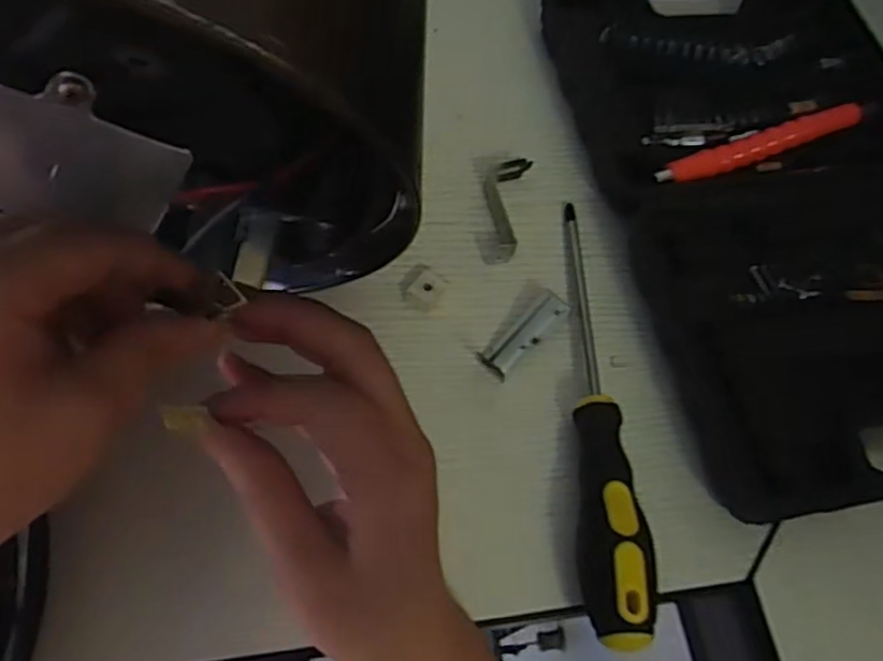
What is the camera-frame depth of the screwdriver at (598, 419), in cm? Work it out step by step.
Edge pixels: (575, 212), (607, 648)
Physical size across the view ≈ 20.3 cm
Size in pixels = sqrt((607 - 575)^2 + (648 - 212)^2) = 437 px
Focal length ≈ 760 px
Distance = focal length * physical size / size in pixels = 760 * 20.3 / 437 = 35.3 cm
